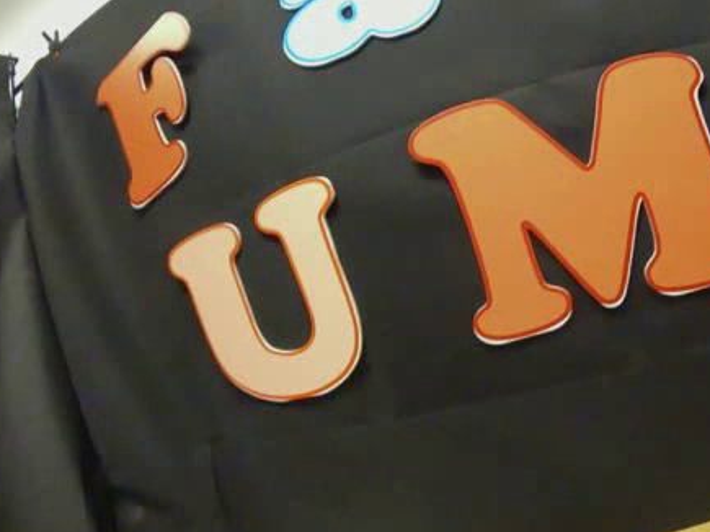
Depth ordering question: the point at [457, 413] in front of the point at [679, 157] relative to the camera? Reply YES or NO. NO
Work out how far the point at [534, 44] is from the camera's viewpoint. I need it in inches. 23.7 in
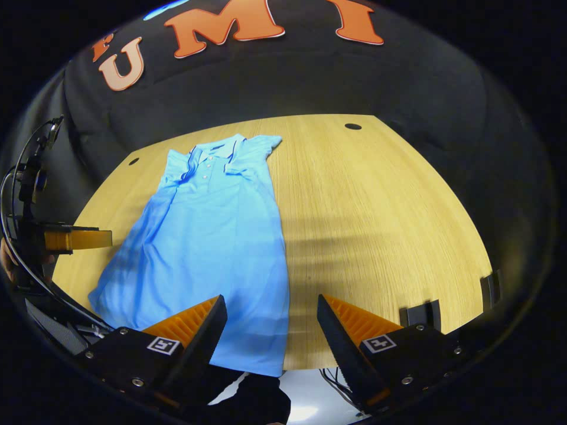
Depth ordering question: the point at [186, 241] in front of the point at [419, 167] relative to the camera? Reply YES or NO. YES
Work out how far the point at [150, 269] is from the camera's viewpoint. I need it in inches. 9.0 in
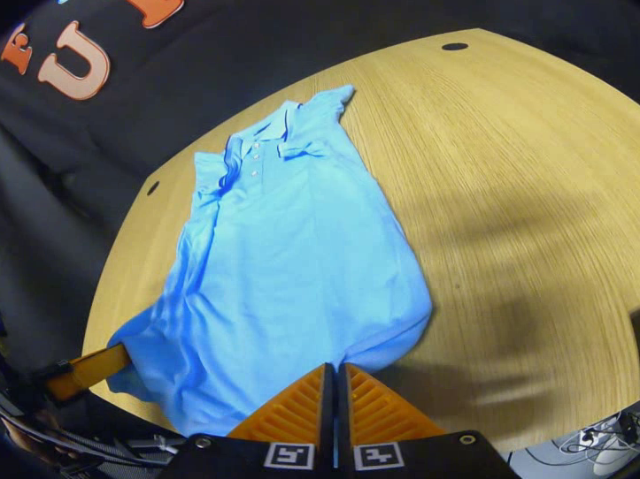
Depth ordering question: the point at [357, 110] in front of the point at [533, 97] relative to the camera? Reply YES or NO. NO
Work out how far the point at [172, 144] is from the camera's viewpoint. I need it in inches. 28.2 in
